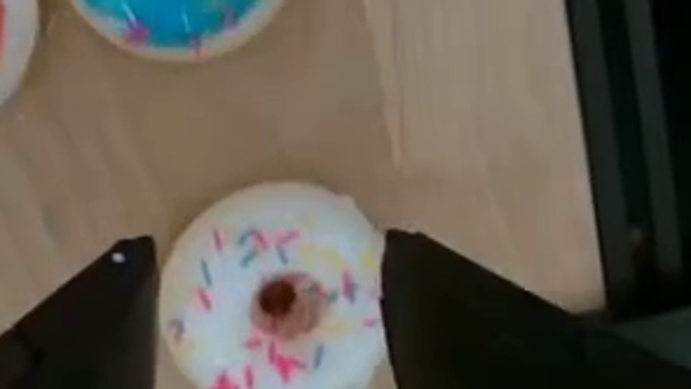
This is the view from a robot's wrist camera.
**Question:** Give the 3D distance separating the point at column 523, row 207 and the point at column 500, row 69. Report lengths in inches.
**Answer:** ~1.3 in

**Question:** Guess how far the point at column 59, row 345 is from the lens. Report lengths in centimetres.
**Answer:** ~6.8 cm

